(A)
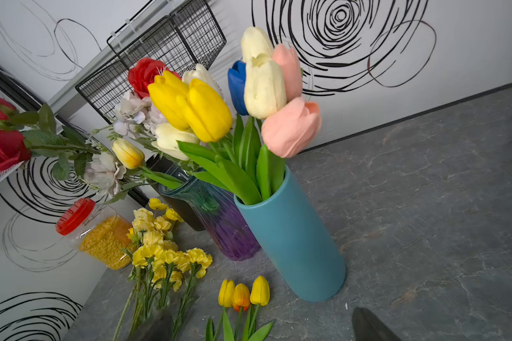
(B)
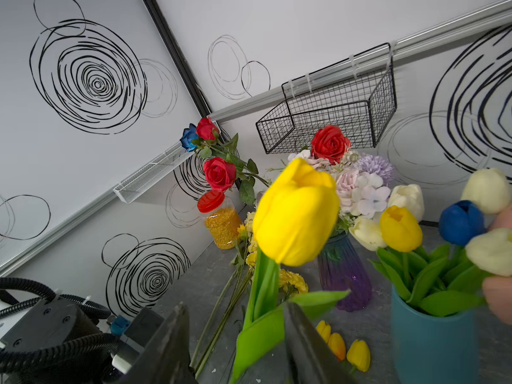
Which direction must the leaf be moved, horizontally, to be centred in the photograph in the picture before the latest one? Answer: right
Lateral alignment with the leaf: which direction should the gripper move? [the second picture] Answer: right
